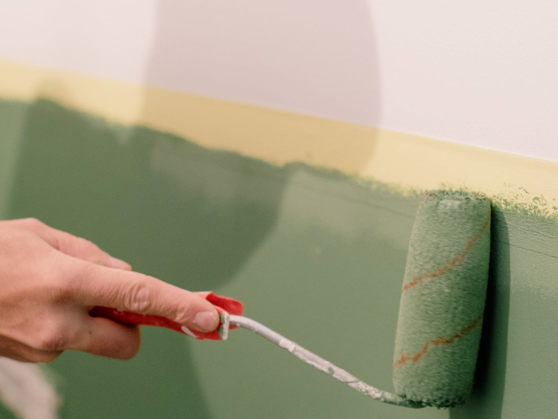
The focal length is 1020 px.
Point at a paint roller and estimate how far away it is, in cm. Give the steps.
Position in the image: (421, 307)
Edges: (91, 313), (485, 285)
Size in the image = sqrt((485 - 91)^2 + (313 - 285)^2) = 395 px
Physical size ≈ 21.9 cm
Depth = focal length * physical size / size in the image = 1020 * 21.9 / 395 = 56.6 cm
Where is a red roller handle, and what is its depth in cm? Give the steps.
Position in the image: (165, 321)
Edges: (92, 317), (243, 313)
Size in the image = sqrt((243 - 92)^2 + (317 - 313)^2) = 151 px
Physical size ≈ 9.3 cm
Depth = focal length * physical size / size in the image = 1020 * 9.3 / 151 = 62.8 cm
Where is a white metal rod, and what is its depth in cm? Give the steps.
Position in the image: (316, 361)
Edges: (229, 316), (410, 406)
Size in the image = sqrt((410 - 229)^2 + (406 - 316)^2) = 202 px
Physical size ≈ 11.9 cm
Depth = focal length * physical size / size in the image = 1020 * 11.9 / 202 = 60.1 cm
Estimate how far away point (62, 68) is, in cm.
85.6
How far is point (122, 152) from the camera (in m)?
0.812
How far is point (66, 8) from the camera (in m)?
0.839
